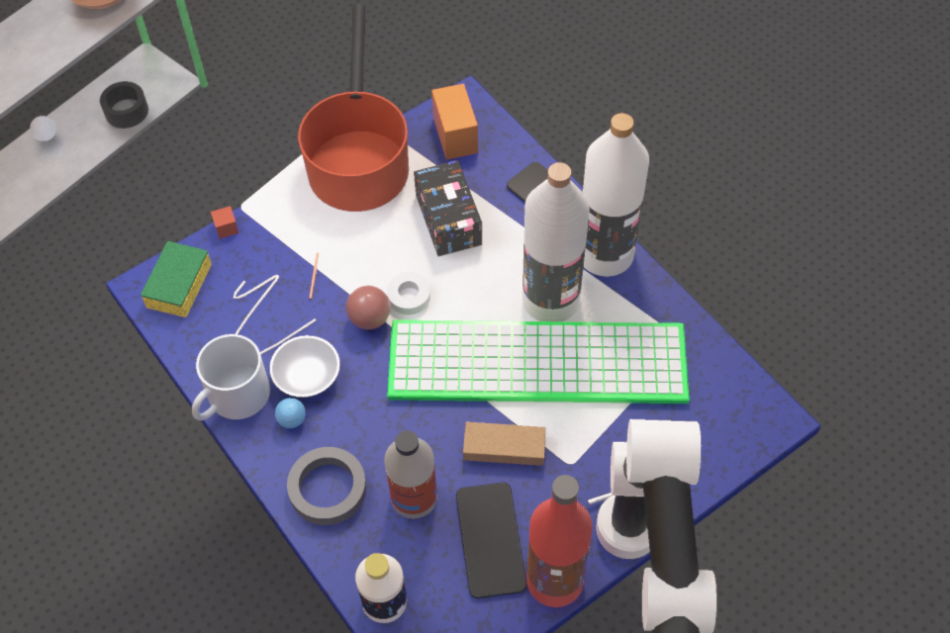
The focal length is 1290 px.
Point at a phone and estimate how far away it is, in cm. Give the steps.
Pixel: (491, 540)
Opposite edges: (483, 485), (499, 595)
Apparent size = sqrt((499 - 483)**2 + (595 - 485)**2) = 111 px
Actual size ~ 15.6 cm
Depth = focal length * actual size / apparent size = 1290 * 15.6 / 111 = 181.3 cm
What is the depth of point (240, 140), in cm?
298.3
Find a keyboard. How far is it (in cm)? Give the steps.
Pixel: (537, 361)
Opposite edges: (390, 360), (686, 363)
Apparent size = sqrt((686 - 390)**2 + (363 - 360)**2) = 296 px
Actual size ~ 43.1 cm
Depth = focal length * actual size / apparent size = 1290 * 43.1 / 296 = 187.8 cm
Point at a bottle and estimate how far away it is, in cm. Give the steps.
Pixel: (381, 587)
Opposite edges: (360, 593), (404, 582)
Apparent size = sqrt((404 - 360)**2 + (593 - 582)**2) = 45 px
Actual size ~ 5.7 cm
Depth = focal length * actual size / apparent size = 1290 * 5.7 / 45 = 163.4 cm
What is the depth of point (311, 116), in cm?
204.2
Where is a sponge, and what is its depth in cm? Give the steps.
Pixel: (176, 279)
Opposite edges: (160, 311), (192, 247)
Apparent size = sqrt((192 - 160)**2 + (311 - 247)**2) = 72 px
Actual size ~ 11.0 cm
Depth = focal length * actual size / apparent size = 1290 * 11.0 / 72 = 197.1 cm
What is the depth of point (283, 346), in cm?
188.7
